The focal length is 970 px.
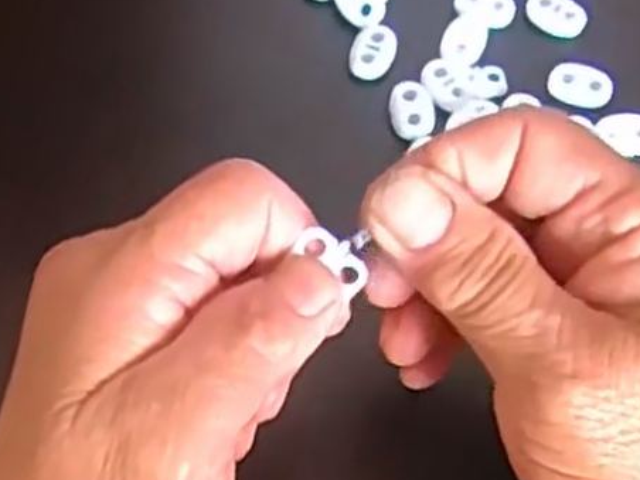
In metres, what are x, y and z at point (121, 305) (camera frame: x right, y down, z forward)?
(-0.039, 0.013, 0.191)

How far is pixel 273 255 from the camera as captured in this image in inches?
8.60

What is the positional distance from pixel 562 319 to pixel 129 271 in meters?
0.089

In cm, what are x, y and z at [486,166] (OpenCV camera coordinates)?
(3.7, -1.6, 21.8)

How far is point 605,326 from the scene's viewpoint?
19.8 centimetres

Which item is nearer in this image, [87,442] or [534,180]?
[87,442]

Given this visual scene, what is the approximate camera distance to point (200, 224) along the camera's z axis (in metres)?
0.204

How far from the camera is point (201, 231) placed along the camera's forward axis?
0.668ft

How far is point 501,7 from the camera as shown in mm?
368

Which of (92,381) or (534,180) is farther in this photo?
(534,180)

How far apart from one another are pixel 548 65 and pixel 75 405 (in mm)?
240

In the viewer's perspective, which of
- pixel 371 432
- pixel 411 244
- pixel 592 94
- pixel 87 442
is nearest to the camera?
pixel 87 442

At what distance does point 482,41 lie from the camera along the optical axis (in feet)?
1.190

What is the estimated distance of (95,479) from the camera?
0.181 m

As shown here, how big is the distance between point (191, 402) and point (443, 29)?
221 millimetres

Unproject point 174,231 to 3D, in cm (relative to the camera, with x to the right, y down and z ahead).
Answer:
(-3.0, -0.2, 20.2)

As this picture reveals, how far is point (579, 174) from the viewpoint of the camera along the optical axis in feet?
0.701

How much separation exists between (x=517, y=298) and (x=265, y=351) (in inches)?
2.10

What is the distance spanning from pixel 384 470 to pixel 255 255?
8.47 inches

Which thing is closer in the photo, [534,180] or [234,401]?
[234,401]

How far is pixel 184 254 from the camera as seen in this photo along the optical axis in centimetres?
20.0

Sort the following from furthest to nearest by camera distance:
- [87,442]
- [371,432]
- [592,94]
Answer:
1. [371,432]
2. [592,94]
3. [87,442]

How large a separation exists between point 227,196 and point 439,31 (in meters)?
0.180
